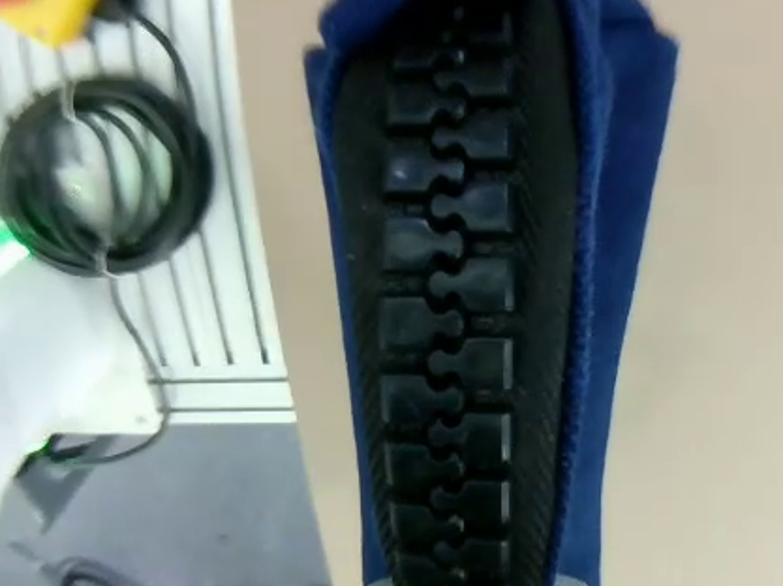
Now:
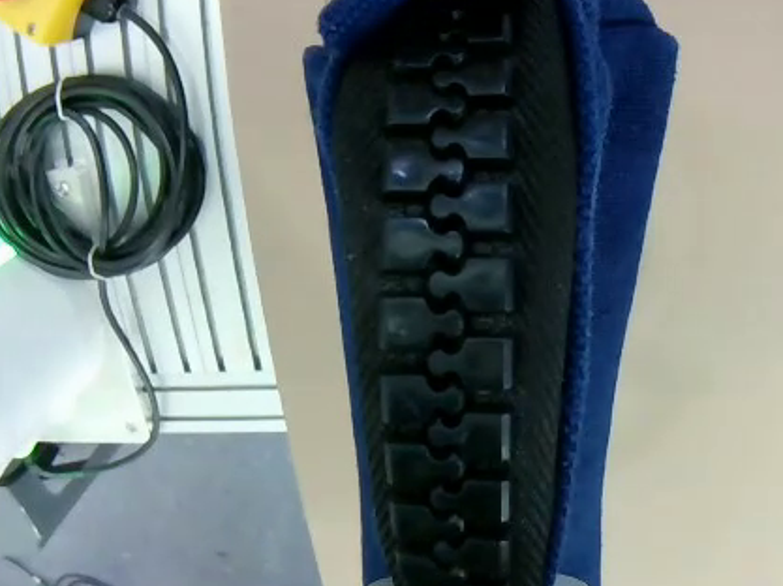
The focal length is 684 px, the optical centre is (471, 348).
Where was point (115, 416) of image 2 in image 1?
[125, 408]
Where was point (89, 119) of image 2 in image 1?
[98, 120]
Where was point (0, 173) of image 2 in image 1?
[10, 173]
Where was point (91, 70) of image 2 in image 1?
[99, 72]
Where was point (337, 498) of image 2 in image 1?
[345, 490]
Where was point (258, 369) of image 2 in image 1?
[266, 362]
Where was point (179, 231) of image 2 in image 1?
[189, 230]
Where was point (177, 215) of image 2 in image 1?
[187, 213]
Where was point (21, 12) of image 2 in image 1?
[29, 15]
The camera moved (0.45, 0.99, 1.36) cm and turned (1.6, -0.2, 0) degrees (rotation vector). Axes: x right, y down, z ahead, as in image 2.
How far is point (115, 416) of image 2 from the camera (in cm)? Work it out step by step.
Same point in image 1: (125, 408)
Lens distortion: too large to triangulate
Estimated depth ≈ 51.9 cm
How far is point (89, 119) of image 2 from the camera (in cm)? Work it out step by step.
Same point in image 1: (98, 120)
Lens distortion: too large to triangulate
Estimated depth ≈ 39.7 cm
